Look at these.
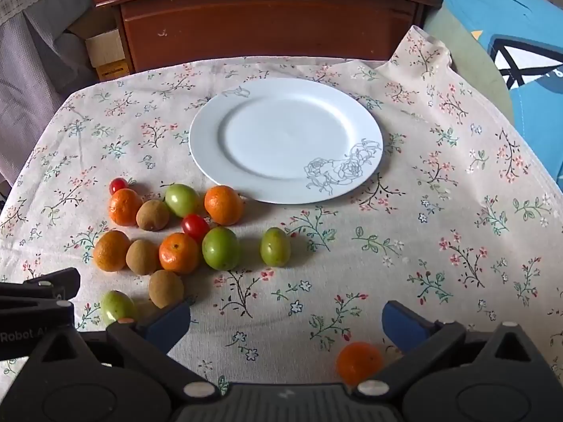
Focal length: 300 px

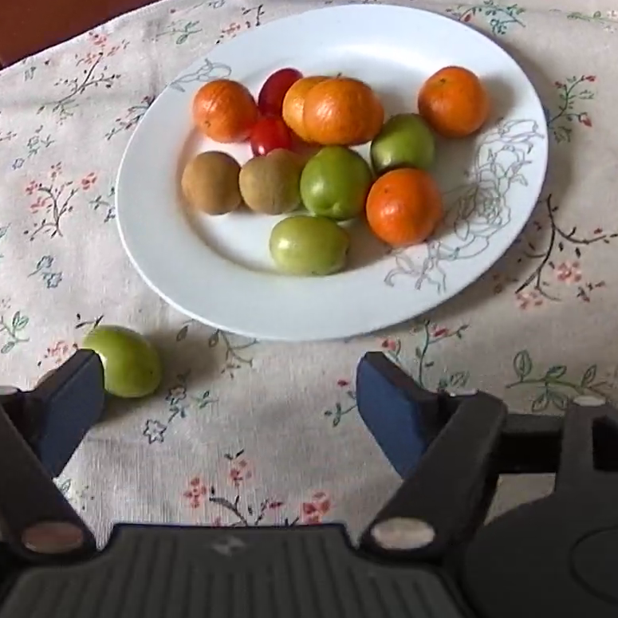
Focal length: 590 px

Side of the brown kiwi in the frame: left.
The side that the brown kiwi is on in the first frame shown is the left.
